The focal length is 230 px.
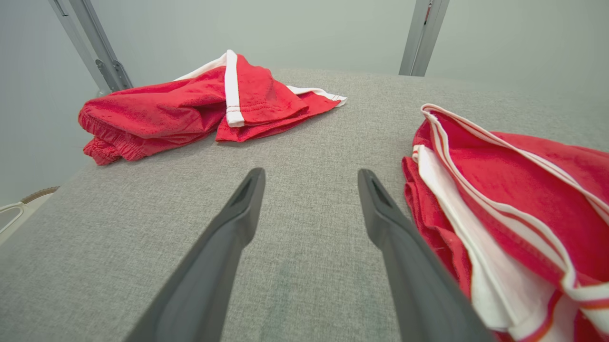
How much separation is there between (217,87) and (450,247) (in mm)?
234

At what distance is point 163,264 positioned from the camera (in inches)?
6.00

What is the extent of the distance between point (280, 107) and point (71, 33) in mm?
619

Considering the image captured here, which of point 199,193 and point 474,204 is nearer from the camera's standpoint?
point 474,204

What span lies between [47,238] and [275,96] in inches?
9.27

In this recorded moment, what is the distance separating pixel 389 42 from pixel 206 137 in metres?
0.577

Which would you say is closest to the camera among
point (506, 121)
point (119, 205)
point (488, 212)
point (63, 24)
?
point (488, 212)

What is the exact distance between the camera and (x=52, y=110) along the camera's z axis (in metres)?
0.486

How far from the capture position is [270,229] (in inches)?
6.58

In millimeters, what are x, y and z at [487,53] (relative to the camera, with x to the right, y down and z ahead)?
(473, -283, 580)

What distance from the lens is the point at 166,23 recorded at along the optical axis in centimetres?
68.9

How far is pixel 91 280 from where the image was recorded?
0.146 meters

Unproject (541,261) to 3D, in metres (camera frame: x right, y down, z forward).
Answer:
(0.123, 0.051, 0.114)

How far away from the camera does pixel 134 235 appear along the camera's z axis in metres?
0.167

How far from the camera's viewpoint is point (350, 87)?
0.326 m

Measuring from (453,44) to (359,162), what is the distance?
0.588 meters

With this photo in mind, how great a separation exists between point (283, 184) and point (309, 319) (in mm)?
99

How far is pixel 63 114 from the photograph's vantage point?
509 mm

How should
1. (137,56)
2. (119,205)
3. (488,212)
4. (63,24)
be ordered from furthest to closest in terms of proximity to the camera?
(137,56) → (63,24) → (119,205) → (488,212)

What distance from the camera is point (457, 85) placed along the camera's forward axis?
1.106ft

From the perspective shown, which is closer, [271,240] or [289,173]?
[271,240]

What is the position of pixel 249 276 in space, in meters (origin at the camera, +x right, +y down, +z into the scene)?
(-0.035, 0.072, 0.145)

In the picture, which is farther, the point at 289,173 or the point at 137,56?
the point at 137,56
